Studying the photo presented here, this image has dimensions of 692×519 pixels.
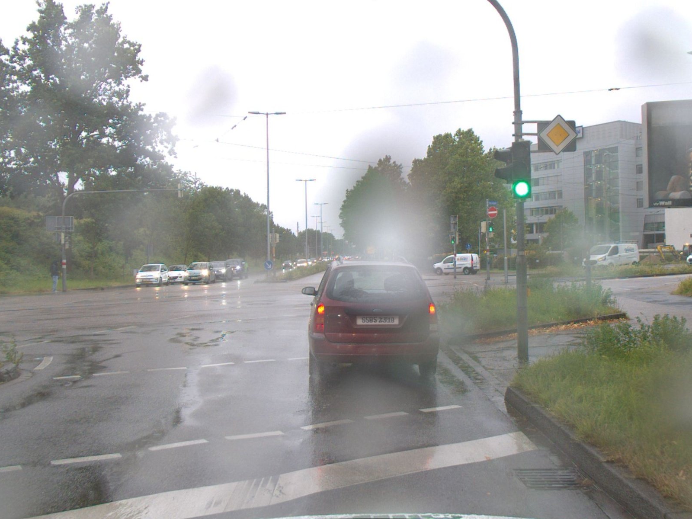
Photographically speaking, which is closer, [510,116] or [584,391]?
[584,391]

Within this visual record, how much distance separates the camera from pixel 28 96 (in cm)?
5718

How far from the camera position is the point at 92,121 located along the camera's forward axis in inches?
2110

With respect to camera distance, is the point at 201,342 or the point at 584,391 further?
the point at 201,342

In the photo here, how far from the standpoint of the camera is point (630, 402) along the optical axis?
5.73 m

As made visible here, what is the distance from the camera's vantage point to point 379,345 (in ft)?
26.6

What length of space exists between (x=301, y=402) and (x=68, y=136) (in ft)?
189

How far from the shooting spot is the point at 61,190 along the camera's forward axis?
57.4m

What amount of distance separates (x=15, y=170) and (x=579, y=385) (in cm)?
5883

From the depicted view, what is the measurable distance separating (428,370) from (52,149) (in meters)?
49.5

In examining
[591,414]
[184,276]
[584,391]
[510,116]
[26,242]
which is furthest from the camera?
[26,242]

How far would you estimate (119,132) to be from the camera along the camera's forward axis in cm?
5840

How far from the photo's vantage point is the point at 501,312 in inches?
520

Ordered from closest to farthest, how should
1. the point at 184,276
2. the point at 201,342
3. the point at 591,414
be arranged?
the point at 591,414
the point at 201,342
the point at 184,276

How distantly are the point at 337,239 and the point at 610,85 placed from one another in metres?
4.83

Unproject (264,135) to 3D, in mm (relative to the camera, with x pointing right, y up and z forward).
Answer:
(-5121, 7430, 44159)

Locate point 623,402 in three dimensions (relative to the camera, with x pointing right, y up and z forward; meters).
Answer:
(2.36, -1.16, 5.87)

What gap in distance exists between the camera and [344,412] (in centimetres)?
792

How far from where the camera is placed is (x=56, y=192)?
5637cm

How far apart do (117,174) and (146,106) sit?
635 centimetres

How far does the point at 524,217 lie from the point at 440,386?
3.45 metres

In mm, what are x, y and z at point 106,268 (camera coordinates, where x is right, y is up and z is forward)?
(-23452, -818, 69464)
